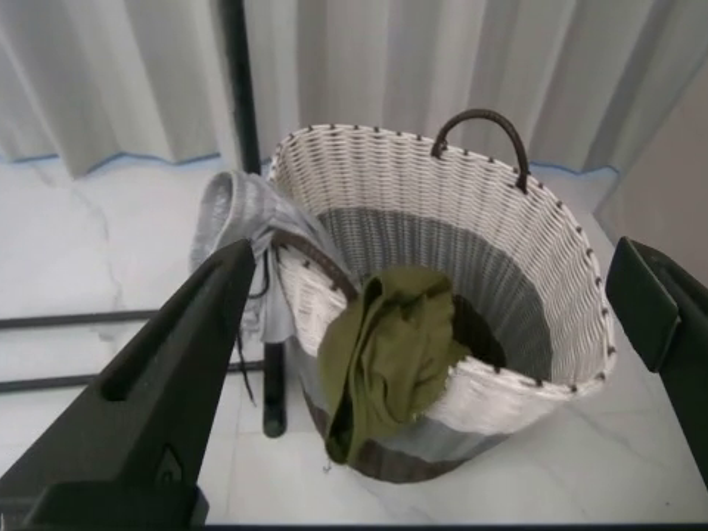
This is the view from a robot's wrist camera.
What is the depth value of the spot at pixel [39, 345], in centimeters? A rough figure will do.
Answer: Estimated at 97 centimeters.
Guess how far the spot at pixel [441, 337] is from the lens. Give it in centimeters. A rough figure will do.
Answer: It's roughly 42 centimeters from the lens.
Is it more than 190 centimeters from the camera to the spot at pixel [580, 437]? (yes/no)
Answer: No
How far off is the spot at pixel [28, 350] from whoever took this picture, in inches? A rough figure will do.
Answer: Depth: 38 inches.
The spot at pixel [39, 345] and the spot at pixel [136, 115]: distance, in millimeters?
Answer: I get 648 millimeters.
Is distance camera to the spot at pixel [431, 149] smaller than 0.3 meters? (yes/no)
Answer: No
